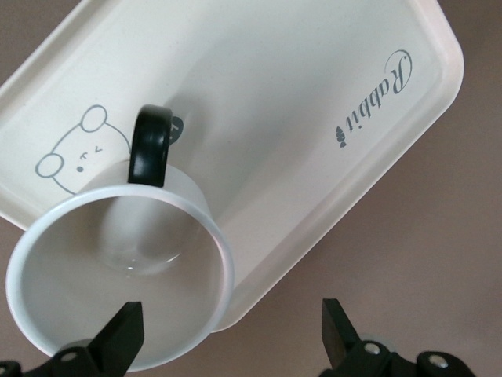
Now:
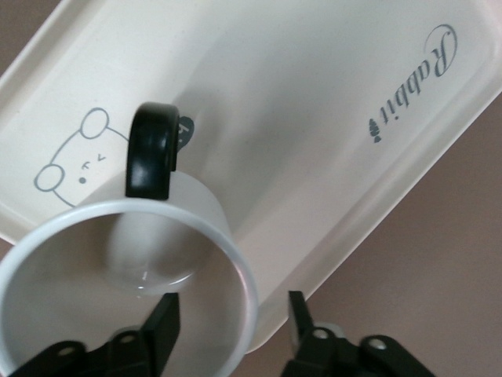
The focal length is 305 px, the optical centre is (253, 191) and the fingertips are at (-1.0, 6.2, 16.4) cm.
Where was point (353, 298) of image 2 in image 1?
[318, 284]
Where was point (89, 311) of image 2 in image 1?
[87, 284]
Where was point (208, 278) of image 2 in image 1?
[192, 259]
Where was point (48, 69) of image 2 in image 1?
[54, 68]
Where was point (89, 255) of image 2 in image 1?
[85, 237]
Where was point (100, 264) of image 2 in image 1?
[94, 245]
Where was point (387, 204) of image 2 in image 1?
[349, 201]
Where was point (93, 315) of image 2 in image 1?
[90, 288]
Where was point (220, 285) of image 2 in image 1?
[201, 267]
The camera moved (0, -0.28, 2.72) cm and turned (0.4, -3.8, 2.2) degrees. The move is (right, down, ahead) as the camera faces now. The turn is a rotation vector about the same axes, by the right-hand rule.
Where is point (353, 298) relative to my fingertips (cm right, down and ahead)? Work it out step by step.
Same point in image 1: (318, 284)
Lens distortion: small, but the point shifts too little to triangulate reliably
Estimated depth ≈ 24.1 cm
Right of the camera = (x − centre x) × depth / focal length = (353 − 253) × 24.1 / 305 = 7.9 cm
Down from the camera = (y − centre y) × depth / focal length = (298 − 191) × 24.1 / 305 = 8.5 cm
Offset = (right, down, depth) − fingertips = (7.9, 8.5, 24.1) − (-1.0, 6.2, 16.4) = (8.9, 2.3, 7.7) cm
Between the fingers? no
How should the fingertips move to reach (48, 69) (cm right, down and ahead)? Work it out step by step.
Same point in image 1: (54, 68)
Lens distortion: small
Corrected for the turn = (54, 68) rotated by (-0.4, 3.8, -2.2) degrees = (78, 82)
Shift in x = 78 − 48 = 30 px
Pixels from centre = 78 − 253 = -175 px
Depth = (focal length × move right − pixels from centre × move ahead) / shift = (305 × 0 − (-175) × 2.72) / 30 = (0 − (-476)) / 30 = 476 / 30 = 15.9 cm
Right of the camera ≈ -10.8 cm
Down from the camera ≈ -6.5 cm
Offset = (right, down, depth) − fingertips = (-10.8, -6.5, 15.9) − (-1.0, 6.2, 16.4) = (-9.8, -12.7, -0.5) cm
Between the fingers? no
